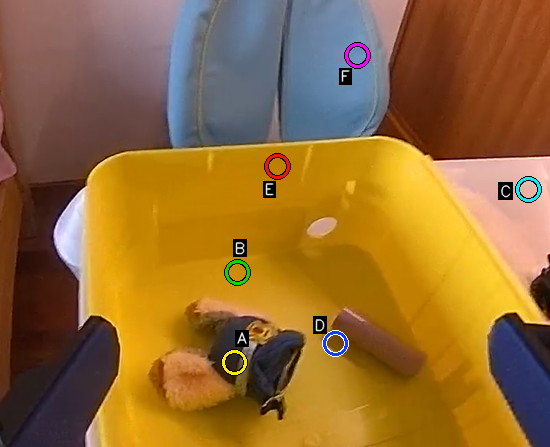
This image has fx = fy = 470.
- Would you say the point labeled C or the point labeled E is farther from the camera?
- the point labeled C
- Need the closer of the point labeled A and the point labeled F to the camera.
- the point labeled A
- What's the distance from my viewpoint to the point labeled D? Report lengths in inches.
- about 13.4 inches
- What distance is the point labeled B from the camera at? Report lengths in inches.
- about 14.8 inches
